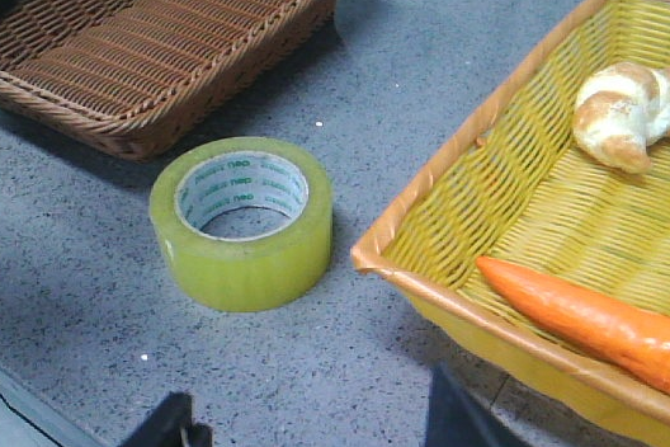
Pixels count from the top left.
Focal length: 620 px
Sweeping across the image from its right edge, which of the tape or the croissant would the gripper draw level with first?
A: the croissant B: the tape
A
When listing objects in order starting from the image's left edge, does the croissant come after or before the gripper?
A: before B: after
B
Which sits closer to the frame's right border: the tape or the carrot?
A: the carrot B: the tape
A
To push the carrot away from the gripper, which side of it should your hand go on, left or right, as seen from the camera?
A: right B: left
B
